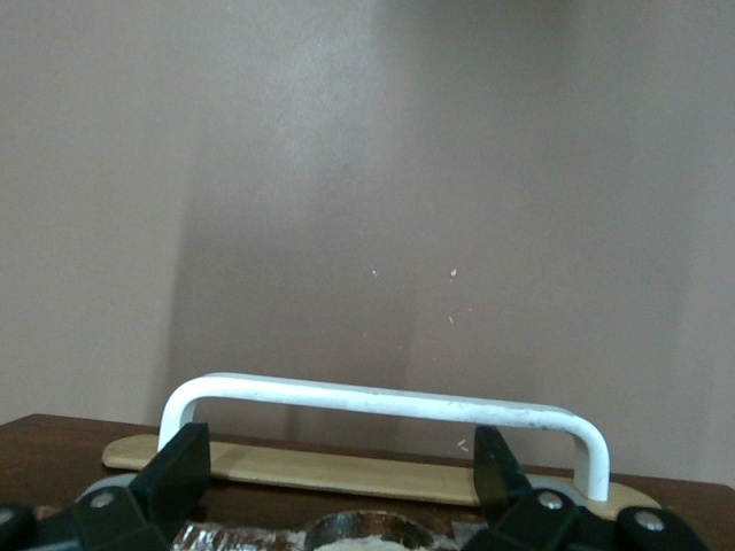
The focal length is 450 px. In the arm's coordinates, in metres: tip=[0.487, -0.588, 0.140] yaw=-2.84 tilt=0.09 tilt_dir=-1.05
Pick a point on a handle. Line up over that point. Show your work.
Handle: pixel (379, 400)
Spot straight below the gripper: (343, 448)
Offset right in the image ~ 0.014 m
Offset up in the image ~ 0.022 m
Image right, in the arm's axes = (cos(yaw), sin(yaw)) = (cos(-2.84), sin(-2.84)) = (-0.955, -0.297)
Image up, in the arm's axes = (-sin(yaw), cos(yaw)) = (0.297, -0.955)
Move = offset right * image right + offset up * image up = 0.014 * (-0.955, -0.297) + 0.022 * (0.297, -0.955) = (-0.007, -0.025) m
Goal = tip + move = (0.487, -0.588) + (-0.007, -0.025) = (0.480, -0.613) m
Distance to move = sqrt((-0.007)**2 + (-0.025)**2) = 0.026 m
Lined up already (within 0.02 m)? 0.026 >= 0.02, so no
